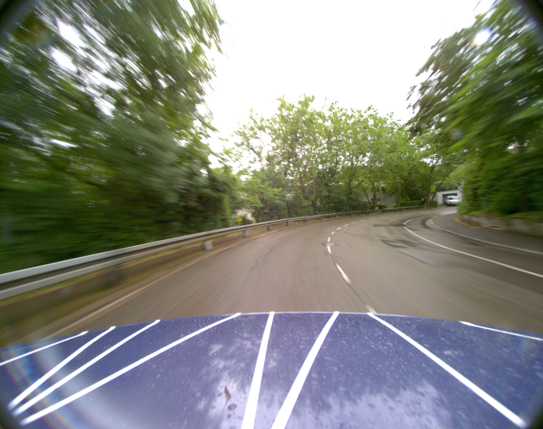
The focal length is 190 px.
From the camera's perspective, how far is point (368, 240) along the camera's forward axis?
32.9 feet

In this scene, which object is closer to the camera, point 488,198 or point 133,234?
point 133,234

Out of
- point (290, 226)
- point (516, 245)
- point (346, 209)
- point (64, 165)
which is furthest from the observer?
point (346, 209)

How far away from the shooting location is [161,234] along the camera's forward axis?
30.8 feet

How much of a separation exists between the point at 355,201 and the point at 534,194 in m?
24.0

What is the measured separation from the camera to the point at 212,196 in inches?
471

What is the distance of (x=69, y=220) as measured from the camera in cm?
595

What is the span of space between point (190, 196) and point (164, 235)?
7.44ft

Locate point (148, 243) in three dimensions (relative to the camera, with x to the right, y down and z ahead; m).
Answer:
(-5.46, 1.20, 8.40)

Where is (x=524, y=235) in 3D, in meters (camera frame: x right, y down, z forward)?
(10.93, 0.80, 8.27)

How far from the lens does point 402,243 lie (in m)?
9.18

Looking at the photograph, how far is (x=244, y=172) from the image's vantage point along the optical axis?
24664 mm

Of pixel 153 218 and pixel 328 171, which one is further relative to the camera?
pixel 328 171

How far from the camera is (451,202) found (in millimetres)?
39104

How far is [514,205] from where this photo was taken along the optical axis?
8949mm

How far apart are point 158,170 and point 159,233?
15.9 feet

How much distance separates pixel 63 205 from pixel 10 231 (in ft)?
4.06

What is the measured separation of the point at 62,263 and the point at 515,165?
18.8 m

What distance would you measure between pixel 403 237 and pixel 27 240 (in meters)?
14.6

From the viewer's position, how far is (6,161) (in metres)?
3.63

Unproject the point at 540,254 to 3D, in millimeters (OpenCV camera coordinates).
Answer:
(8428, 1190, 6000)

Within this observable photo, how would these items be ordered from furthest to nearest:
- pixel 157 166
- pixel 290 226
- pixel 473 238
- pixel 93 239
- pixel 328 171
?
1. pixel 328 171
2. pixel 290 226
3. pixel 473 238
4. pixel 93 239
5. pixel 157 166
